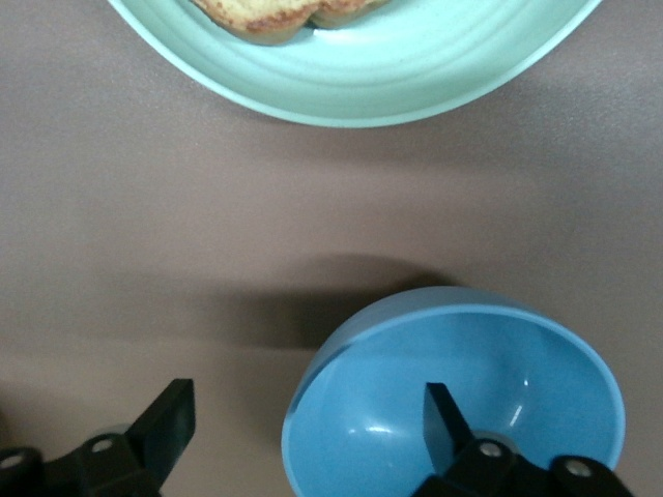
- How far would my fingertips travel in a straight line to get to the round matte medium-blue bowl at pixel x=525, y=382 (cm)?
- 11.1 centimetres from the fingertips.
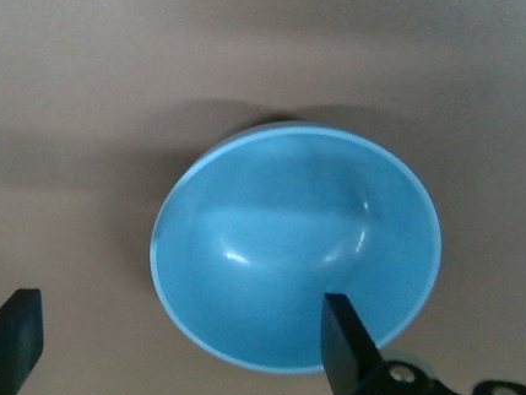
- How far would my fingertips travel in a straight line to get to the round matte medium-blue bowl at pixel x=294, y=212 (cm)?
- 12.2 centimetres from the fingertips.
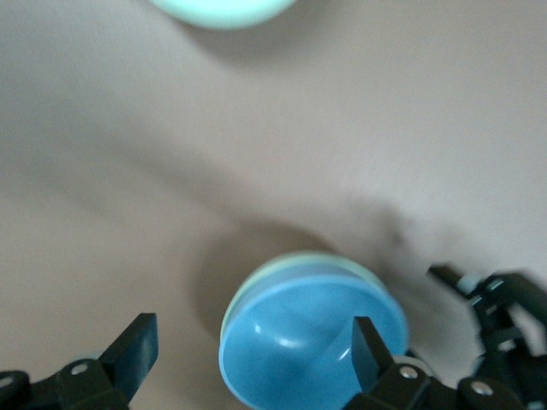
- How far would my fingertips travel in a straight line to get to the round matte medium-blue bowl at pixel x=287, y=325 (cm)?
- 12.8 centimetres from the fingertips.
